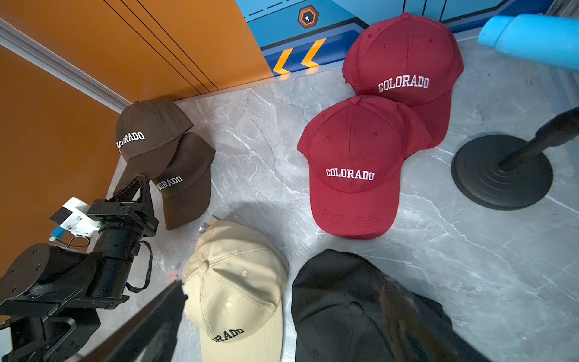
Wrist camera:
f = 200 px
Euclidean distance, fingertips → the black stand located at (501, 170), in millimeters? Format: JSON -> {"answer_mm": 397}
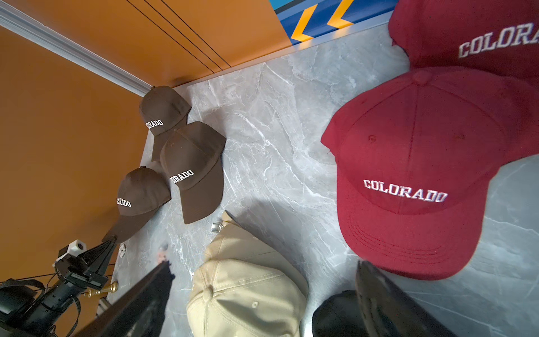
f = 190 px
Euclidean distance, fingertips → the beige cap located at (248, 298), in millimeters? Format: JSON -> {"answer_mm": 196}
